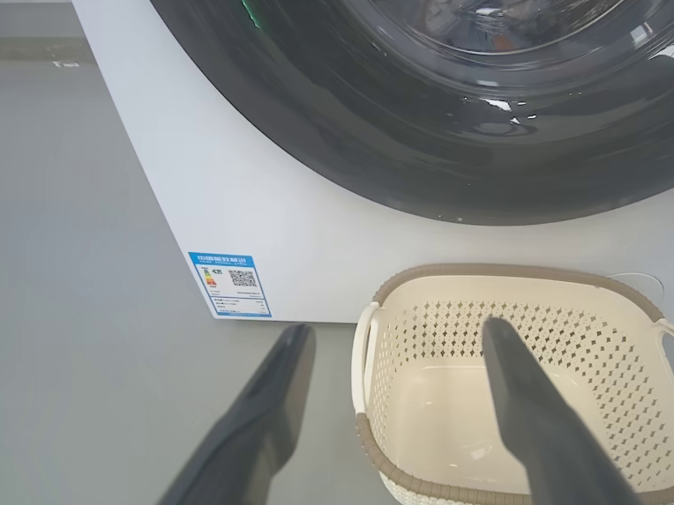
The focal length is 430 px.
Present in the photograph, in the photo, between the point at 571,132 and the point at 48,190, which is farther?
the point at 48,190

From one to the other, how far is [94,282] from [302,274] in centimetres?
32.3

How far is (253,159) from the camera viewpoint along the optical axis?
0.365 meters

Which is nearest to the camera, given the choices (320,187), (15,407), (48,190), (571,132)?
(571,132)

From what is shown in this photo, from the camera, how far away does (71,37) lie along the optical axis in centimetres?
94.8

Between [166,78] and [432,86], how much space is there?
7.35 inches

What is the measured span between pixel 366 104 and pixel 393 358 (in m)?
0.267

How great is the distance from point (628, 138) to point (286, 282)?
1.141ft

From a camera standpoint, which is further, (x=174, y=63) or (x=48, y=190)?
(x=48, y=190)

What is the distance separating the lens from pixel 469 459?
1.349 ft

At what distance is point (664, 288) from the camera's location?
407 millimetres

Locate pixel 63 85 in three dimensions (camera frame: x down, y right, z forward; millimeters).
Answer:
(-337, -547, 957)

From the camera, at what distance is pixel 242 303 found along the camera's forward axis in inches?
20.61

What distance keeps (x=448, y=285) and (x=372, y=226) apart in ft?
0.325

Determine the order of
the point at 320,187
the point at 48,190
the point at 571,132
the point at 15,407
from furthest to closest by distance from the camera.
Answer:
the point at 48,190
the point at 15,407
the point at 320,187
the point at 571,132

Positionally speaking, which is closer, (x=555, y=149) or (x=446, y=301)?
(x=555, y=149)

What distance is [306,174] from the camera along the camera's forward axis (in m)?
0.367

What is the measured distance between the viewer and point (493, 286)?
41.8 cm

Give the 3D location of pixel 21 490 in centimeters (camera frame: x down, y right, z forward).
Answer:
(22.8, -30.0, 45.0)

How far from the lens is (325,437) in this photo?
0.450 metres

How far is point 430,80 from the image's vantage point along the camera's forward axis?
11.36 inches

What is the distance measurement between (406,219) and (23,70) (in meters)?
1.016

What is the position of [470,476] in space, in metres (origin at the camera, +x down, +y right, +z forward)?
(0.217, 0.127, 0.400)
